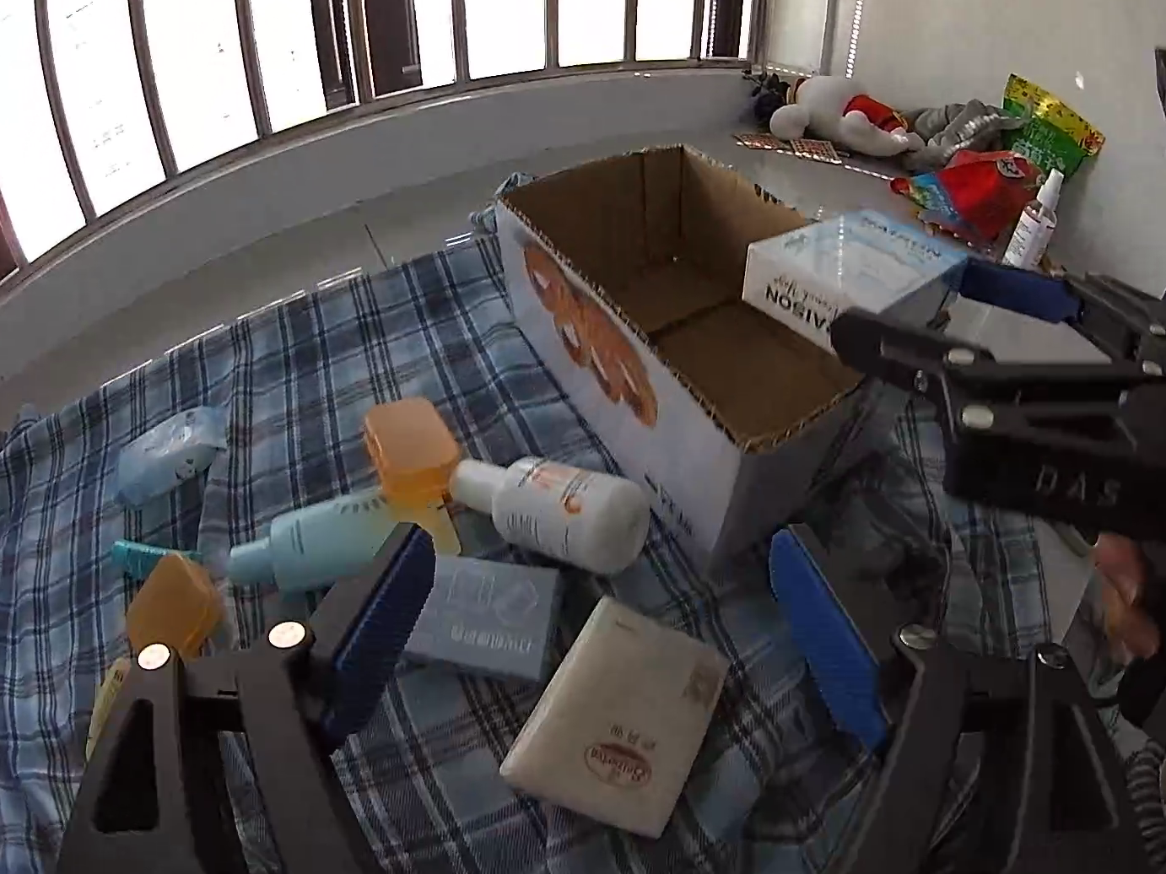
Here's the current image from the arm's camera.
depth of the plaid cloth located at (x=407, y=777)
147 mm
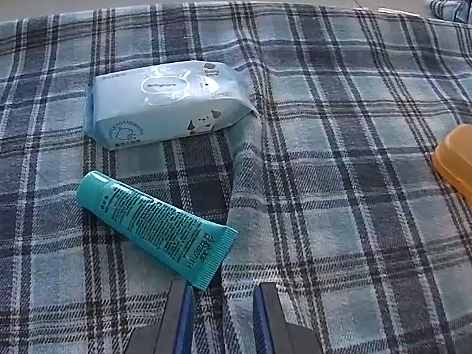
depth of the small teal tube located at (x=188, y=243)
160 mm
